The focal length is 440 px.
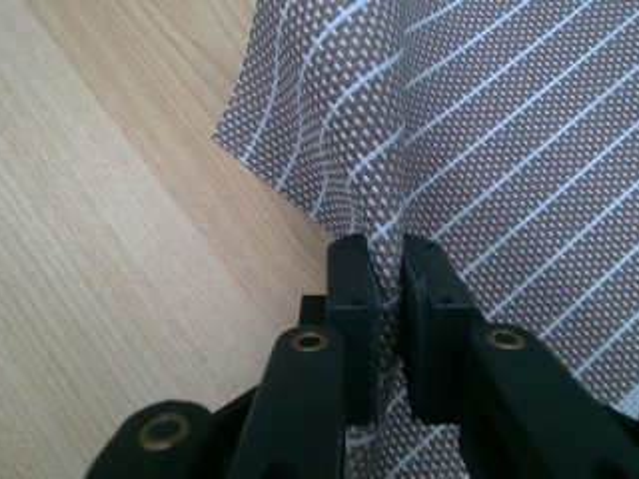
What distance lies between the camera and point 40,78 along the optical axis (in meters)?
0.134

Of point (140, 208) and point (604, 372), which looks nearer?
point (604, 372)

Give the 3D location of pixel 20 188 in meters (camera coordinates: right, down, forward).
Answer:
(-0.084, -0.014, 0.127)

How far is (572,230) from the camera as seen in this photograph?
0.106 m

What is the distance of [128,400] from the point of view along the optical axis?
115 millimetres

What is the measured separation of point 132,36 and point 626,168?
147 millimetres

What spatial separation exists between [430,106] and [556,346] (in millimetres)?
69

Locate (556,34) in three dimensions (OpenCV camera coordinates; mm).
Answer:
(70, -60, 123)

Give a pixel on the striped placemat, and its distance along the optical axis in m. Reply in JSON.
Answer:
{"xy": [522, 130], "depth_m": 0.114}

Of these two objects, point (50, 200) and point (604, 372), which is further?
point (50, 200)

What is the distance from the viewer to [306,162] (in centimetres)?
10.2

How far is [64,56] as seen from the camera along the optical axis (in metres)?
0.135

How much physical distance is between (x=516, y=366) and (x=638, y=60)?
0.116 meters

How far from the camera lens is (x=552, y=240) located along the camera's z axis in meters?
0.105

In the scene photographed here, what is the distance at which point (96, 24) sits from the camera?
137 mm

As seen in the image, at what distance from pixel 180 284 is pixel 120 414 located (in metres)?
0.036

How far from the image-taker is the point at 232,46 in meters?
0.134
